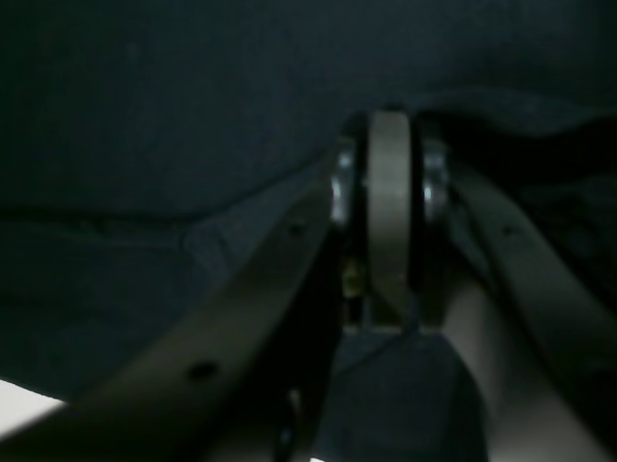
I want to know how far pixel (459,222) is from the camera.
[A] 18 centimeters [B] 9 centimeters
=> B
What distance is pixel (562,129) from the camera at?
[A] 20 centimeters [B] 14 centimeters [C] 7 centimeters [D] 10 centimeters
=> B
Would you say pixel (346,80) lies more than 30 centimeters from where the camera is?
[A] No [B] Yes
=> A
What distance separates pixel (70,133) from the camera?
[A] 12 centimeters [B] 32 centimeters [C] 20 centimeters [D] 53 centimeters
=> B
Depth to pixel (386,93), please.
[A] 10 centimeters [B] 19 centimeters
=> B
How far does pixel (386,93) sit from pixel (584,6)?
[A] 8 centimeters [B] 3 centimeters
=> A
What distance separates pixel (346,80) from pixel (459,222)?
[A] 13 centimeters [B] 9 centimeters
=> A
